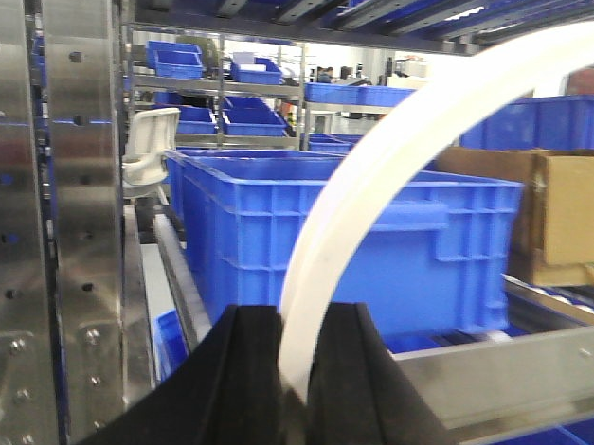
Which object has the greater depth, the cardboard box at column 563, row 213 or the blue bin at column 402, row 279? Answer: The cardboard box.
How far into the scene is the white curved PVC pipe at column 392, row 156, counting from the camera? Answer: About 0.097 meters.
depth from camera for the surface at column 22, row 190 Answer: About 0.338 meters.
